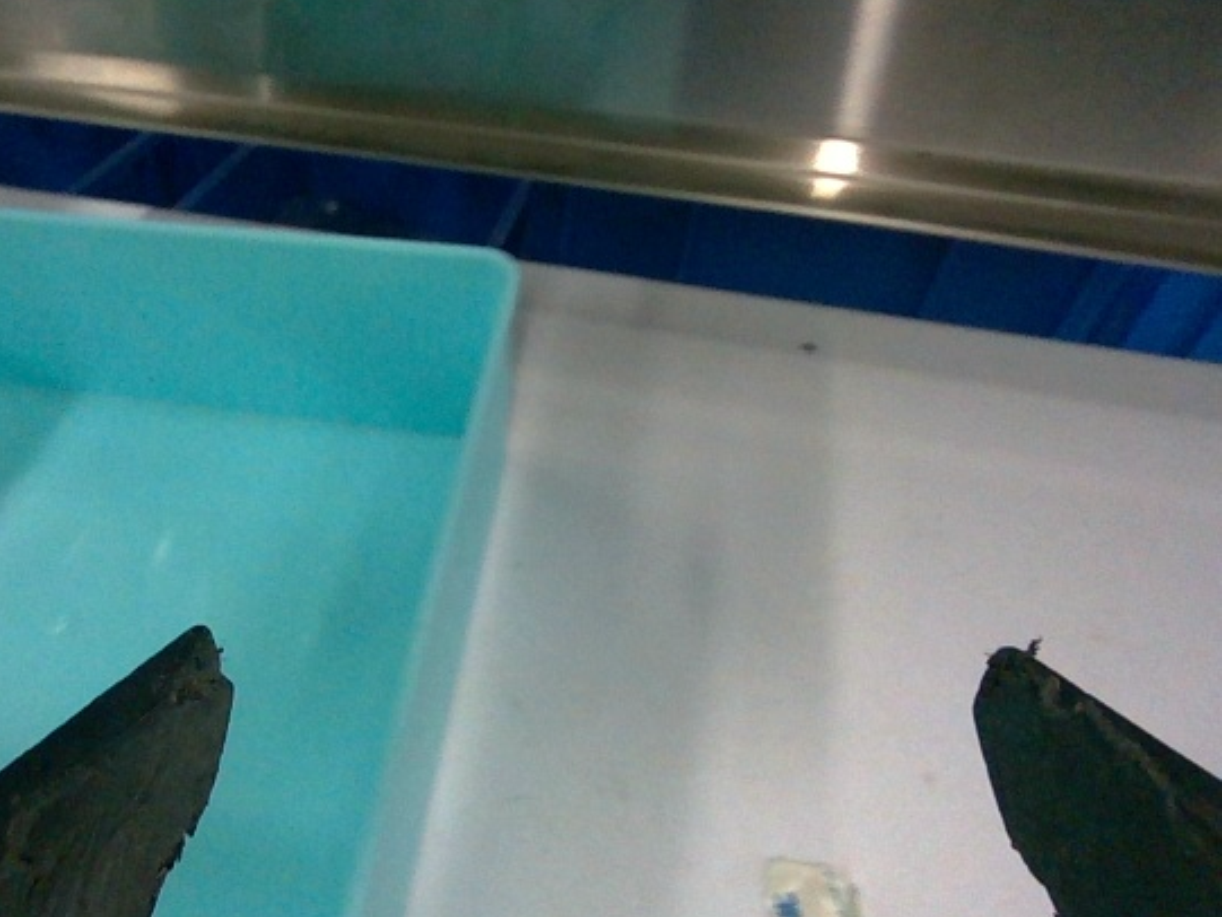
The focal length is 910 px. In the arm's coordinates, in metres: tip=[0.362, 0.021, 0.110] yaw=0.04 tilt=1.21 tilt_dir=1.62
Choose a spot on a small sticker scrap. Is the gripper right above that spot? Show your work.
Small sticker scrap: at (789, 904)
Going straight down, the gripper lands: below the image
Gap right in the image ≈ 0.068 m
Gap up in the image ≈ 0.021 m
Image right, in the arm's axes = (cos(yaw), sin(yaw)) = (cos(0.04), sin(0.04)) = (0.999, 0.040)
Image up, in the arm's axes = (-sin(yaw), cos(yaw)) = (-0.040, 0.999)
Move = gap right × image right + gap up × image up = 0.068 × (0.999, 0.040) + 0.021 × (-0.040, 0.999) = (0.067, 0.024) m
Target = tip + move = (0.362, 0.021) + (0.067, 0.024) = (0.429, 0.045) m
Distance to move = √(0.067² + 0.024²) = 0.071 m
Lined up (within 0.02 m)? 0.071 ≥ 0.02, so no
